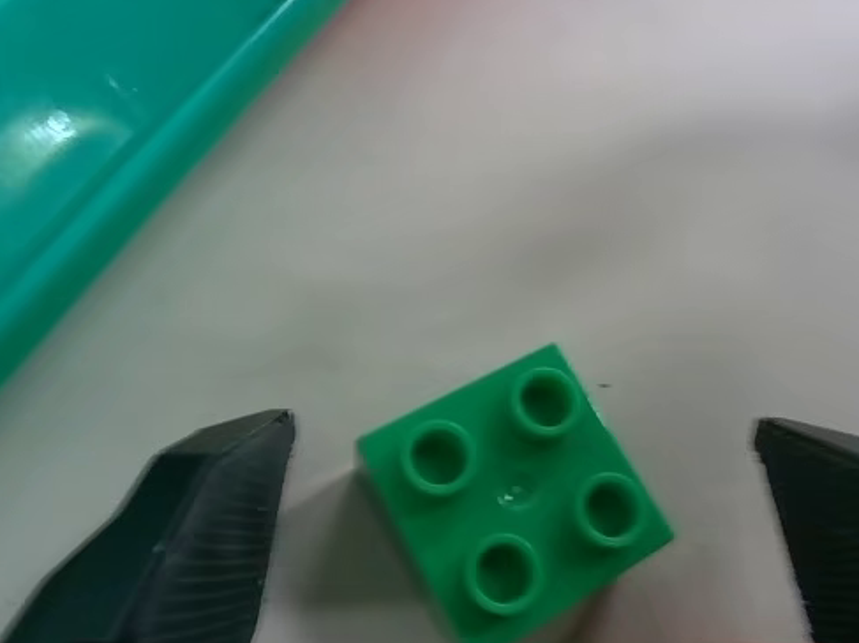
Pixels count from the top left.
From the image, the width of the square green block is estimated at 0.033 m.
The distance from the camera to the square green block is 0.094 m.
